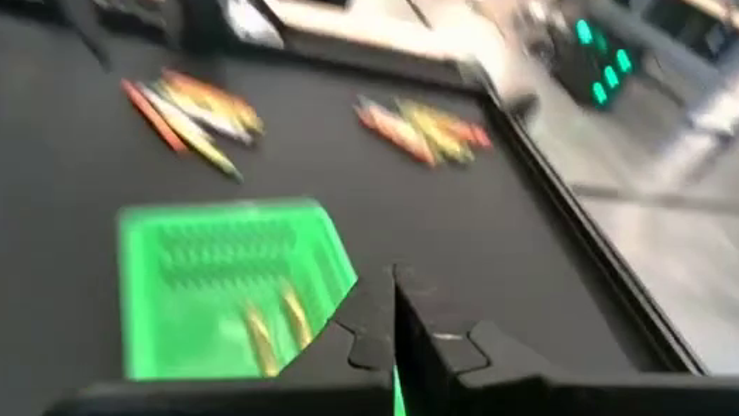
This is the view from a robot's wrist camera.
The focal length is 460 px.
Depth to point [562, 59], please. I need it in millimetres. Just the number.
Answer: 3301
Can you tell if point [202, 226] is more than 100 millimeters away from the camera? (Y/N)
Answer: Y
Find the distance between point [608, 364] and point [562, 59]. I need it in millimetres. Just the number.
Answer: 3386
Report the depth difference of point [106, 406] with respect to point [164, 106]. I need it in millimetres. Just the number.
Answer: -350
